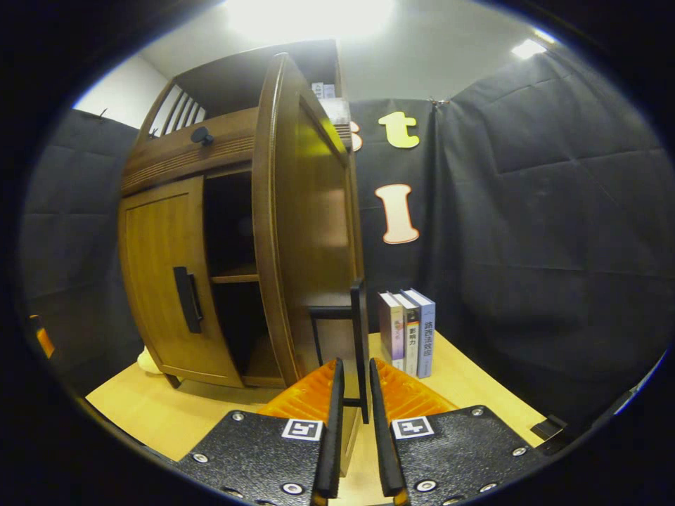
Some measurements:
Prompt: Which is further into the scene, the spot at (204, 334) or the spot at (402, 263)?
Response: The spot at (402, 263), it's more distant.

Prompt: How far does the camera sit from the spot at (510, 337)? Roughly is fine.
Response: Close to 23 in.

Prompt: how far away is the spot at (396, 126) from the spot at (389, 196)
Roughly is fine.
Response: Best guess: 20 in.

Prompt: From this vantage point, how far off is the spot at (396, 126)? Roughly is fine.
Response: Approximately 43 in.

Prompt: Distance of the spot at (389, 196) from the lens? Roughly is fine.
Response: Depth: 43 in.

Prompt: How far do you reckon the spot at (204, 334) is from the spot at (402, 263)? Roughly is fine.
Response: They're about 37 in apart.

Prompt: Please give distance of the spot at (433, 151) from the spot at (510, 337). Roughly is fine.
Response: Around 44 in.

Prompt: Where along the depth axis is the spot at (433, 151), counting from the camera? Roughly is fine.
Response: 42 in, roughly.

